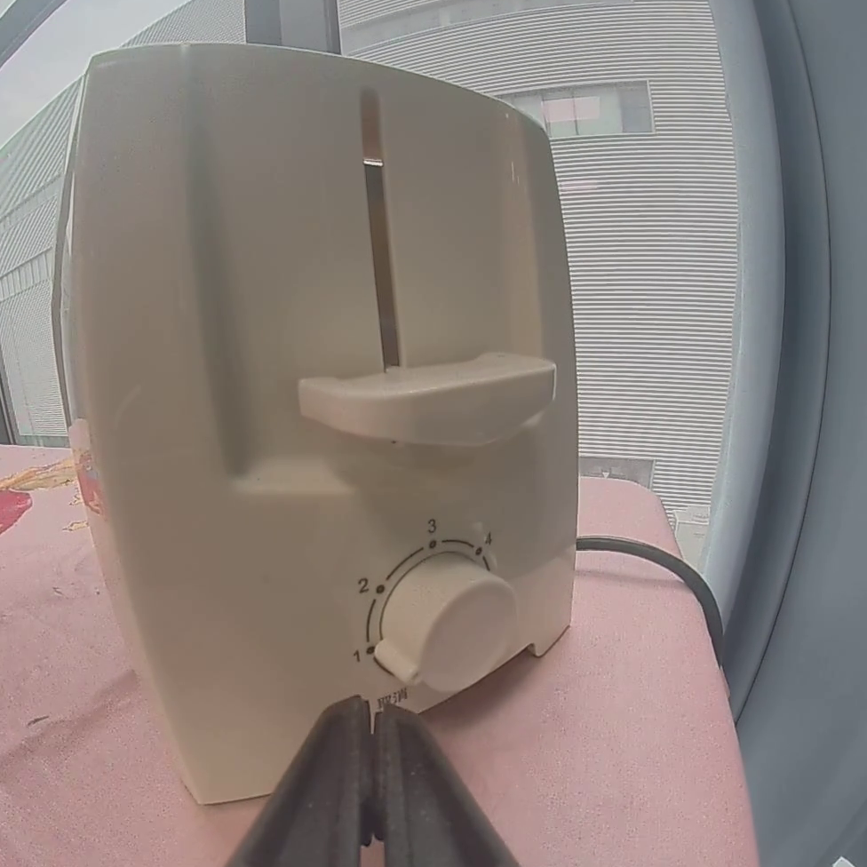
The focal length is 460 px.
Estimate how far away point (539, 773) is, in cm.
9.8
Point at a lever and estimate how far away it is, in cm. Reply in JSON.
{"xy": [425, 400], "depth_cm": 7.4}
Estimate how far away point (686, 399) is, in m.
0.539
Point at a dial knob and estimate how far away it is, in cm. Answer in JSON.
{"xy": [441, 627], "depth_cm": 9.2}
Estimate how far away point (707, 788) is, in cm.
8.3
